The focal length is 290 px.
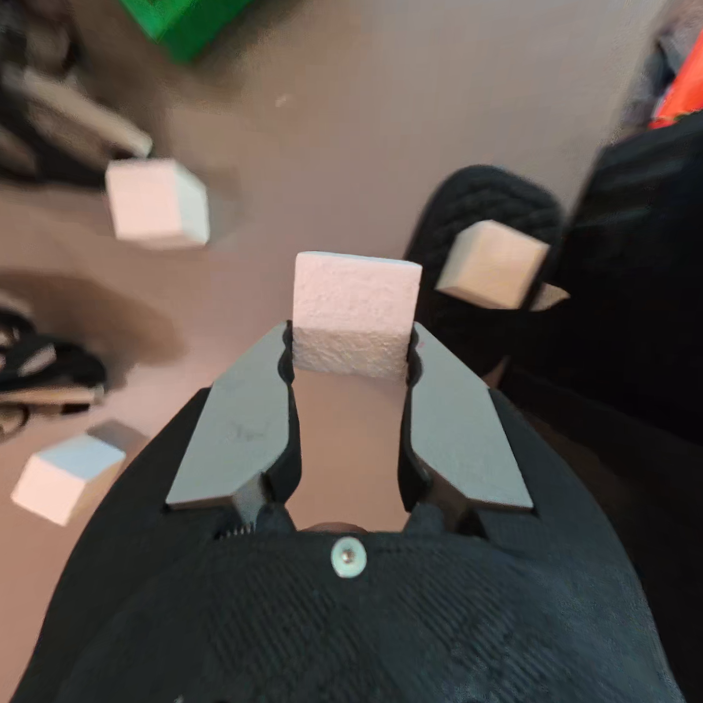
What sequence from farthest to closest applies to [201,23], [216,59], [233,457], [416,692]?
[216,59]
[201,23]
[233,457]
[416,692]

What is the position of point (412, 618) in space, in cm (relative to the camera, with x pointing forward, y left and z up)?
(4.3, -0.9, -3.9)

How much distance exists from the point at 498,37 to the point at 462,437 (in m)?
0.349

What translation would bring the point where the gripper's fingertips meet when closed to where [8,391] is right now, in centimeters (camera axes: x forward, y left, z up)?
(7.7, 26.6, -4.6)

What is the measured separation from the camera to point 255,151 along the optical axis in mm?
261

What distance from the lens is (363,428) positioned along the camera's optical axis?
1.001ft

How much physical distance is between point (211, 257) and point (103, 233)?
0.098m

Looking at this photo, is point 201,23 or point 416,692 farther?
point 201,23

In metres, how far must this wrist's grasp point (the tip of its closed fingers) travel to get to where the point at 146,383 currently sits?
0.253

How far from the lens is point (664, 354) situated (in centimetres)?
21.2

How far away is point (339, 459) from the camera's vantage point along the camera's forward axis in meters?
0.310

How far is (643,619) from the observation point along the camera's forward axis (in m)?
0.046

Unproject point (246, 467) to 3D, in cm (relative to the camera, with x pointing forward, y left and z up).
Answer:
(6.8, 2.4, -2.7)

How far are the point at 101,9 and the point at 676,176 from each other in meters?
0.492

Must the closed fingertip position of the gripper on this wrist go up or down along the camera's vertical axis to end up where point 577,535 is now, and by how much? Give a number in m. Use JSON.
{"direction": "down", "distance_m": 0.050}

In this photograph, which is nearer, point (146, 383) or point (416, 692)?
point (416, 692)

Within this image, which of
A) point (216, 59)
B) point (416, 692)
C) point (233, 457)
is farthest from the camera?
point (216, 59)

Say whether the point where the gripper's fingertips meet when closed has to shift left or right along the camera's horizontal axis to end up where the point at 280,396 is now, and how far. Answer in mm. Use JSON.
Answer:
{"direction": "left", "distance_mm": 21}

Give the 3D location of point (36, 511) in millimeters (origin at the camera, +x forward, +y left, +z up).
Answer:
(261, 278, -141)

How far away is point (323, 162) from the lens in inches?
10.38

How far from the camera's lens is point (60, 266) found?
27.5cm

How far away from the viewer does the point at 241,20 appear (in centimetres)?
24.5

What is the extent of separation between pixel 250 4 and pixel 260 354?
321 mm

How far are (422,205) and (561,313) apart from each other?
0.556ft

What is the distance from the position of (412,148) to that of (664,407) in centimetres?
27.9

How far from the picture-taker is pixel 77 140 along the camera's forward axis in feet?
0.830

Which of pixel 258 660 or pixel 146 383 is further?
pixel 146 383
